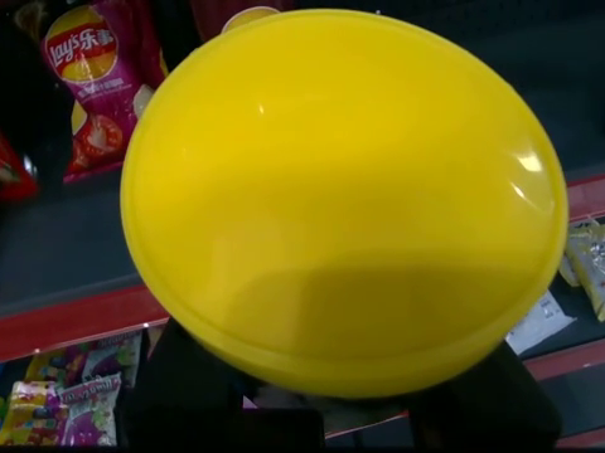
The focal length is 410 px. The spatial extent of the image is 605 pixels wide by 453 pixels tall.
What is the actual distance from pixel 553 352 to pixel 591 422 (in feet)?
1.581

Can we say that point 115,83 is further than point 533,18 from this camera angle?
No

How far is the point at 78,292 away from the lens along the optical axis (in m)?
0.333

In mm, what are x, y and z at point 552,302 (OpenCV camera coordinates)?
(430, 132, 712)

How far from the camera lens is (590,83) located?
1.514 feet

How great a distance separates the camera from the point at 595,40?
0.527m

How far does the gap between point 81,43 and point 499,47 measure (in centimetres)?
50.9

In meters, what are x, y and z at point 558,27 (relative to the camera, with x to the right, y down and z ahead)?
(0.347, -0.271, 0.568)

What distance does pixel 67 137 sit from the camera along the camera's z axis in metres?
0.509

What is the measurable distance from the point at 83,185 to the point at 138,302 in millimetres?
193

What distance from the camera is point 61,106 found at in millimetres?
516

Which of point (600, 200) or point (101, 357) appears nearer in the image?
point (600, 200)

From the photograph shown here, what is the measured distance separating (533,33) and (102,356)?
86.6 centimetres

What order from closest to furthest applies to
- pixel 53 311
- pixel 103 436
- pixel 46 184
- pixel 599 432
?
1. pixel 53 311
2. pixel 46 184
3. pixel 103 436
4. pixel 599 432

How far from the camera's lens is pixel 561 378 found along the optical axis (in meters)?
1.038

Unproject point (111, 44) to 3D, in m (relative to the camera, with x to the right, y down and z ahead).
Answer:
(-0.195, -0.186, 0.408)

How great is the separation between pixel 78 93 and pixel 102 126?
0.127 ft

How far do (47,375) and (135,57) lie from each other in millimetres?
608

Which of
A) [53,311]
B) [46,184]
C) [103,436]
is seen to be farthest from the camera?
[103,436]

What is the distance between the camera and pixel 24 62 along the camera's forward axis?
1.563ft

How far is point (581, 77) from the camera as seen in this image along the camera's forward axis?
0.474 meters

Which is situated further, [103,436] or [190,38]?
[103,436]

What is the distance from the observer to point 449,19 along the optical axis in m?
0.553
